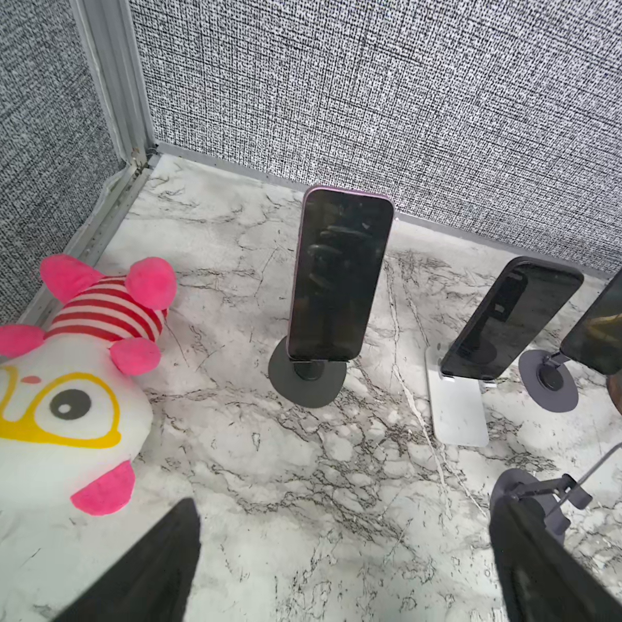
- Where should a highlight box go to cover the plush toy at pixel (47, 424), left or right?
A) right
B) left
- B
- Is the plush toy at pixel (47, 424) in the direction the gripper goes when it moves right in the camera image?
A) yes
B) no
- B
